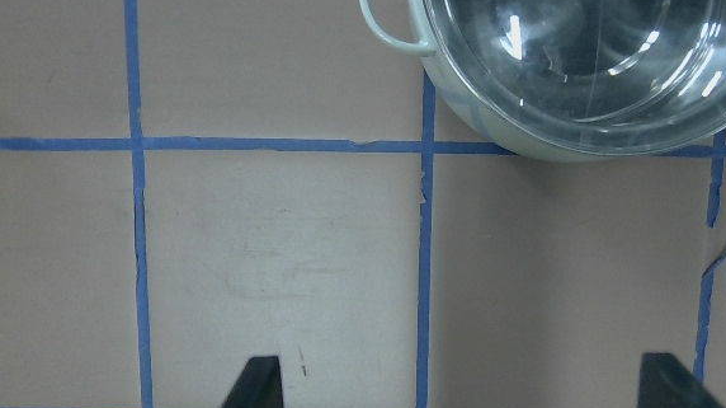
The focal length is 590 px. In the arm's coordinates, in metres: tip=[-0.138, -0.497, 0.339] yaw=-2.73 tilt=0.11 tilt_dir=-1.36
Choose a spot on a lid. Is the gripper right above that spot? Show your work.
Lid: pixel (602, 70)
Spot straight below the gripper: (432, 232)
Offset right in the image ≈ 0.120 m
Offset up in the image ≈ 0.120 m
Image right, in the arm's axes = (cos(yaw), sin(yaw)) = (cos(-2.73), sin(-2.73)) = (-0.916, -0.400)
Image up, in the arm's axes = (-sin(yaw), cos(yaw)) = (0.400, -0.916)
Move = offset right × image right + offset up × image up = 0.120 × (-0.916, -0.400) + 0.120 × (0.400, -0.916) = (-0.062, -0.158) m
Goal = tip + move = (-0.138, -0.497) + (-0.062, -0.158) = (-0.200, -0.655) m
Distance to move = √((-0.062)² + (-0.158)²) = 0.170 m
Lined up (within 0.02 m)? 0.170 ≥ 0.02, so no
